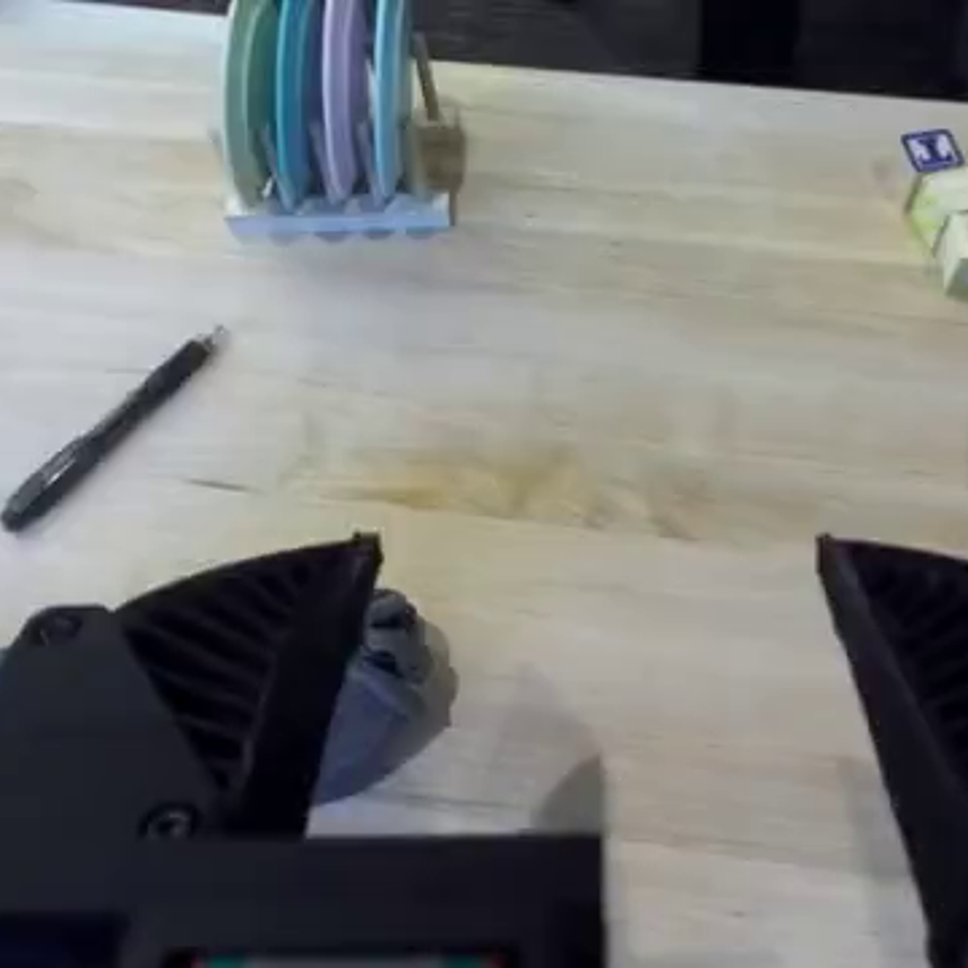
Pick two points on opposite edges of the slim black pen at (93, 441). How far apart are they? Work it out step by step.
Actual size: about 13.9 cm
Edges: (4, 526), (212, 331)
Size in pixels = sqrt((212 - 4)^2 + (526 - 331)^2) = 285 px
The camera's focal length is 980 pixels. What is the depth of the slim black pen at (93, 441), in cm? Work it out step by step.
Depth = focal length * actual size / size in pixels = 980 * 13.9 / 285 = 47.8 cm
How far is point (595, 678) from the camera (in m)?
0.435
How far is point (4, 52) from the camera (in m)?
0.644
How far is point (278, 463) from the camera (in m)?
0.491
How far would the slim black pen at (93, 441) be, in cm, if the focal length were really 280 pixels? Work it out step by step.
Depth = focal length * actual size / size in pixels = 280 * 13.9 / 285 = 13.7 cm
